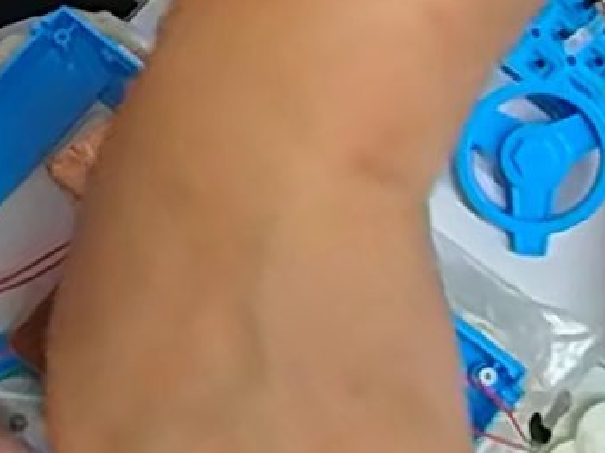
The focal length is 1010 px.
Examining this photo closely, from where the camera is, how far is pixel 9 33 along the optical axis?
279 millimetres

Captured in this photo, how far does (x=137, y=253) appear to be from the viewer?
0.608 ft

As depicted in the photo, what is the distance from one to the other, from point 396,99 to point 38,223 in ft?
0.447

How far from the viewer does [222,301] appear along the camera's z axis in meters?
0.183

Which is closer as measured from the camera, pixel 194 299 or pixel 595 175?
pixel 194 299

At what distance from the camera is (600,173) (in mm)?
318

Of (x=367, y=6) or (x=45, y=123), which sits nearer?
(x=367, y=6)

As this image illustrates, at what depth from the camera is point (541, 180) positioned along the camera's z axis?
313 millimetres

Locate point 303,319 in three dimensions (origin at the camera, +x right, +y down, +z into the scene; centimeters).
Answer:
(0.0, 1.7, 18.5)

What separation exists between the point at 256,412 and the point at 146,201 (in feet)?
0.143

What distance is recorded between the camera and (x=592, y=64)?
33.6cm

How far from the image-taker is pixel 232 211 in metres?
0.181

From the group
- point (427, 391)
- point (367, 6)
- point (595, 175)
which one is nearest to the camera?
point (367, 6)

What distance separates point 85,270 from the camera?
192 millimetres

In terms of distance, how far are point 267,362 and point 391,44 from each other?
0.062 metres

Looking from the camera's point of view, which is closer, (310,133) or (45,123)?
(310,133)

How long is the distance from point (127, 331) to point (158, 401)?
0.046 ft

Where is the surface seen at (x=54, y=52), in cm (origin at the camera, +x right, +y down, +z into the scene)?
(-7.1, -5.0, 28.6)

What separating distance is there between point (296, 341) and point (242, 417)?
0.67 inches

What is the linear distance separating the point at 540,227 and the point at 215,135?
163 millimetres

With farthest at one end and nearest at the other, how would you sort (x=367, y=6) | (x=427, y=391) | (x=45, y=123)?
(x=45, y=123), (x=427, y=391), (x=367, y=6)

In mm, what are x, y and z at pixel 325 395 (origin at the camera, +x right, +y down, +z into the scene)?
(4, 31, 189)

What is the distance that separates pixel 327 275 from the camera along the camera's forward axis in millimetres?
185
